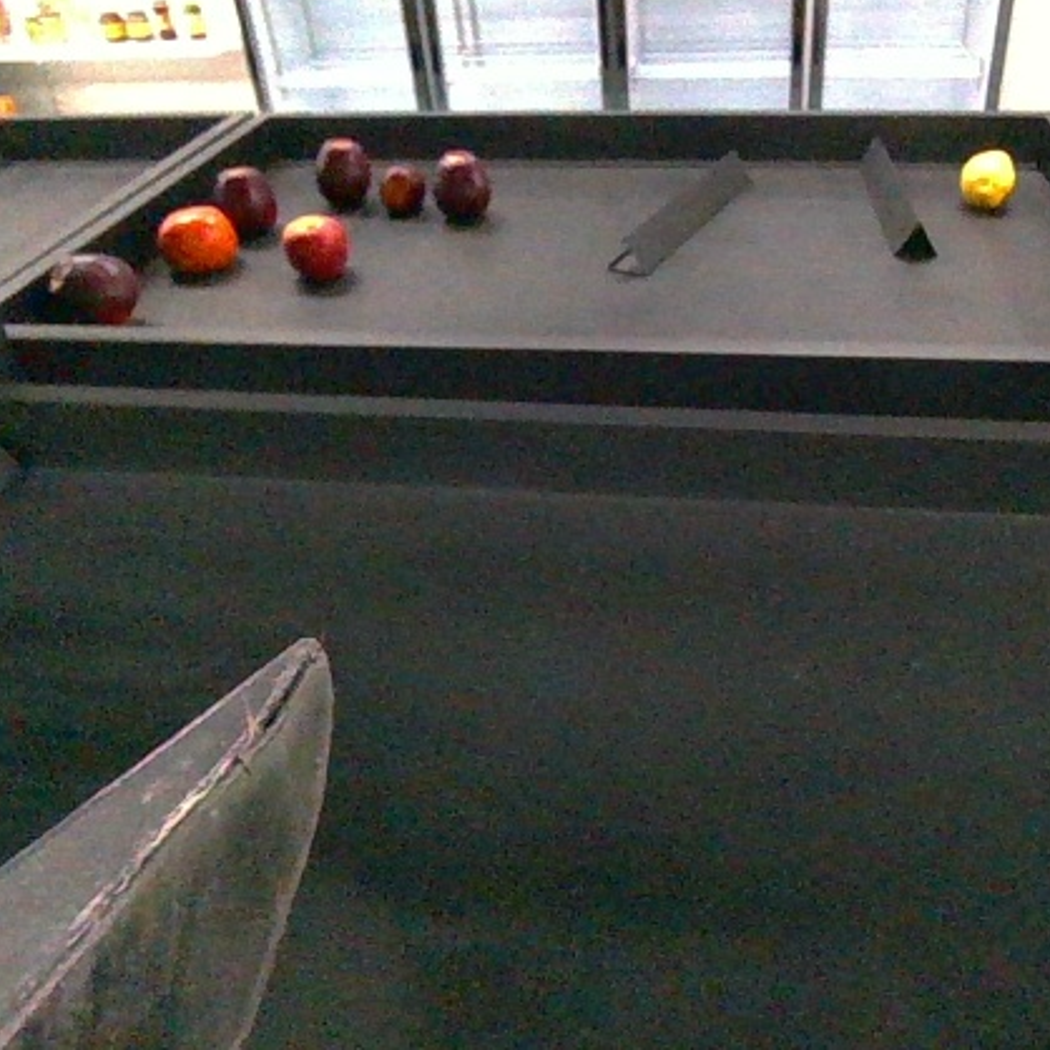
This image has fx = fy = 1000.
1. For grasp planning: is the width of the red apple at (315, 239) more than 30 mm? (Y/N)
Y
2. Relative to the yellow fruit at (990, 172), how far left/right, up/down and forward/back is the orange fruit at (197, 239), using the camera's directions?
957 mm left / 116 mm down / 135 mm back
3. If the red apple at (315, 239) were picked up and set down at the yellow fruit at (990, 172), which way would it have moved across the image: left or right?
Right
